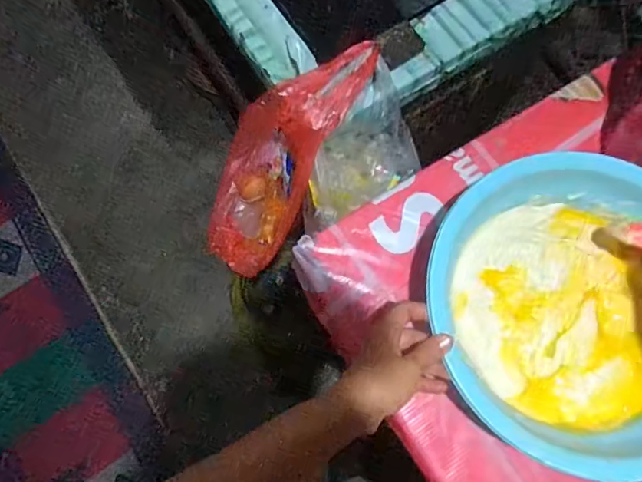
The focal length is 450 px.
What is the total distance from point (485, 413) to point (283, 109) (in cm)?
40.3

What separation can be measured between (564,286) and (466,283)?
0.319ft

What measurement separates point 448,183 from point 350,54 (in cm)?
20.0

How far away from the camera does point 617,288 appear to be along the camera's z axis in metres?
0.471

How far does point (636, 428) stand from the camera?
1.354 feet

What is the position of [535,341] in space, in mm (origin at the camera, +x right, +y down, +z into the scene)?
(211, 99, 455)

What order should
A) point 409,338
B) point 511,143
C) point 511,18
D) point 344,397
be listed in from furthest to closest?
point 511,18, point 511,143, point 409,338, point 344,397

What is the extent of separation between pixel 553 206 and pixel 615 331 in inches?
5.48

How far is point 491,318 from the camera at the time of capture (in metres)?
0.462

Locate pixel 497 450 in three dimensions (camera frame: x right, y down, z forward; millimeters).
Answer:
(176, 209, 460)

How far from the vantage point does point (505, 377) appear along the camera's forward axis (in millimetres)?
448

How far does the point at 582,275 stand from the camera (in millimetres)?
474

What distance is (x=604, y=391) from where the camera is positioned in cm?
44.3

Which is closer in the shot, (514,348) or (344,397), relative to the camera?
(344,397)

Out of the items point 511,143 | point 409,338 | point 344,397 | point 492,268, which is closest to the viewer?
point 344,397

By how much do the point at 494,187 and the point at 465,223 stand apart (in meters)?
0.044

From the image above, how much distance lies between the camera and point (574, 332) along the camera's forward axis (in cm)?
45.9

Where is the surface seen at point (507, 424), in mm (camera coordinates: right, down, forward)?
(160, 158, 397)

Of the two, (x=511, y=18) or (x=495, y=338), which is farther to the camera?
(x=511, y=18)

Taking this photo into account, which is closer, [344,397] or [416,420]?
[344,397]

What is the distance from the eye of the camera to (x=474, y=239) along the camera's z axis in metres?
0.484

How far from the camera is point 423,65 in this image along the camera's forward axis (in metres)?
0.585

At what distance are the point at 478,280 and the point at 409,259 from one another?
0.076 metres
